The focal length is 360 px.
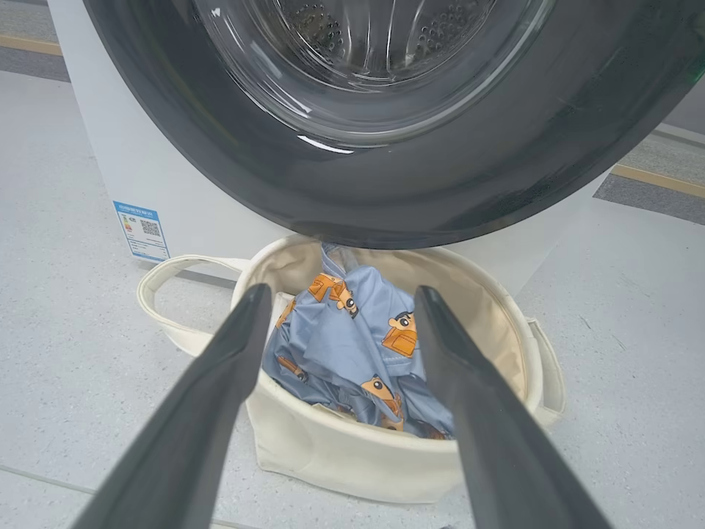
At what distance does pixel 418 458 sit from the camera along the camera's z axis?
0.309 metres

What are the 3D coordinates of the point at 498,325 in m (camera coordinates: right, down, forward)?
(0.166, 0.070, 0.410)

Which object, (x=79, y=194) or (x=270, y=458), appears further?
(x=79, y=194)

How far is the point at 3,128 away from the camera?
0.893 metres

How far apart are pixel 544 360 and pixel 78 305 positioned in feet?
2.262

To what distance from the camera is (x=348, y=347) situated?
0.327 meters

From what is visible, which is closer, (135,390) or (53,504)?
(53,504)

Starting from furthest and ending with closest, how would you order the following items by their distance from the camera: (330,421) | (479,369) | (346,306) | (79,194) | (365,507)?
(79,194)
(365,507)
(346,306)
(330,421)
(479,369)

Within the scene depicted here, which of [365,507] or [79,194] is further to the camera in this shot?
[79,194]

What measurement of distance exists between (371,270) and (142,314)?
414 mm

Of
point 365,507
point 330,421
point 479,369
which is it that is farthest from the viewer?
point 365,507

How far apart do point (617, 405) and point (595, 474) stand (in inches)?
5.81

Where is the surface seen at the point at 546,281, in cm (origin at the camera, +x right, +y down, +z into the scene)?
(42.5, 3.9, 78.5)

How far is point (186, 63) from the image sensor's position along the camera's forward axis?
351mm

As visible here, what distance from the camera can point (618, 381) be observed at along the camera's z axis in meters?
0.626

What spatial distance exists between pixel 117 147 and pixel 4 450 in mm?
391

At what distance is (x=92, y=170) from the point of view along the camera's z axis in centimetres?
81.8

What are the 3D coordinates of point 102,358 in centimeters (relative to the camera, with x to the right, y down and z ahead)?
(-35.7, 13.6, 51.5)

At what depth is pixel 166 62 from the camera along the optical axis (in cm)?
34.4

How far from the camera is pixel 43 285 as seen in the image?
1.927ft

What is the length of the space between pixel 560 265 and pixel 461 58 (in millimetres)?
666

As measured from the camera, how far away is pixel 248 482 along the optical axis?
0.435 meters

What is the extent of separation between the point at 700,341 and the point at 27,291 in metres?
1.277
